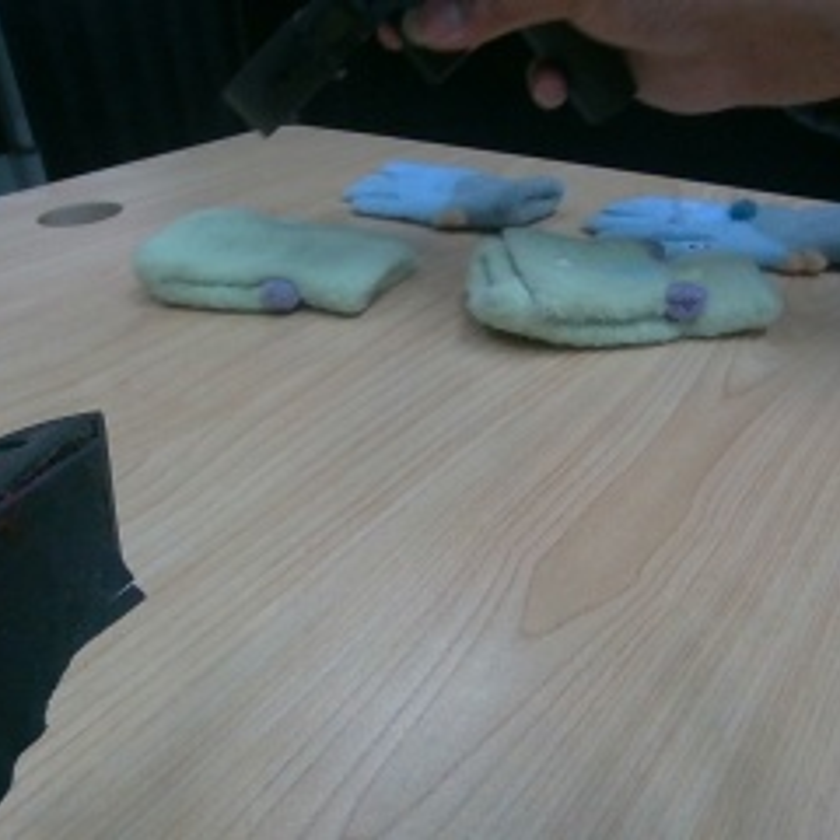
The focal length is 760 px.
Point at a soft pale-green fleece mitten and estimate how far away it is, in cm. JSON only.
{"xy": [239, 260], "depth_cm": 32.5}
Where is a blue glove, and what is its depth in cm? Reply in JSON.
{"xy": [442, 197], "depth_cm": 42.3}
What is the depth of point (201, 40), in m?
1.612
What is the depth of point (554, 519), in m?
0.203
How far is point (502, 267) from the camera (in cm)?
29.4
